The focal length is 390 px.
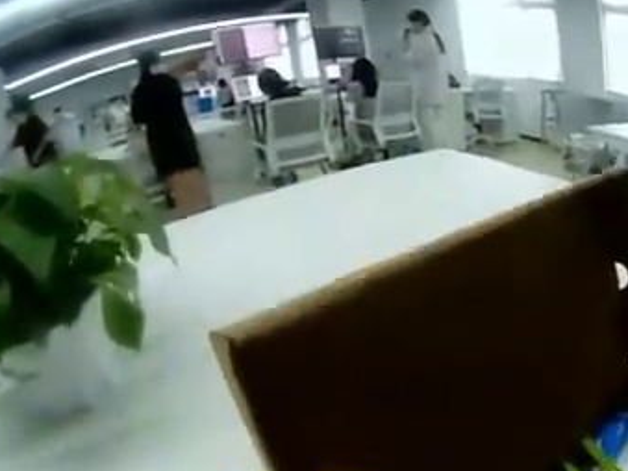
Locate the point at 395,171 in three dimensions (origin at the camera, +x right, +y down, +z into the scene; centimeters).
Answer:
(22.9, -18.5, 108.7)

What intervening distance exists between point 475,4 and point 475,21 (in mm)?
276

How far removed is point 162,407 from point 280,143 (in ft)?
8.209

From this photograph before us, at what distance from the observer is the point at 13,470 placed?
0.288m

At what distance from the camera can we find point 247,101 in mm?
3200

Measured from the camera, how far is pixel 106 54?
480.6 cm

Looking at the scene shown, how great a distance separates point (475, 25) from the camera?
474.9cm

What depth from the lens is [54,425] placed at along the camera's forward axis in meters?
0.354

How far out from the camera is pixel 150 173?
2706 mm

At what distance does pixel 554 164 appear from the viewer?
3.680 metres

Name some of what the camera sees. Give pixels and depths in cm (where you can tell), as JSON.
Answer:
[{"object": "brown cardboard shoe box", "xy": [462, 364]}, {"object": "potted green plant", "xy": [26, 262], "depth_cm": 24.0}]

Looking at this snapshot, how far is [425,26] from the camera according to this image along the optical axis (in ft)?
10.912

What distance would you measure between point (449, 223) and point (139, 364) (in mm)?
590

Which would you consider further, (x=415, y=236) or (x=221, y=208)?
(x=221, y=208)

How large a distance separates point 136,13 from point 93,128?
5.943 feet

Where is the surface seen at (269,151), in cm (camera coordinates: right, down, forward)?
(-30.4, -59.8, 270.7)

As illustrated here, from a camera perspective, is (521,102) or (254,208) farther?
(521,102)

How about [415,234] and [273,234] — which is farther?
[273,234]
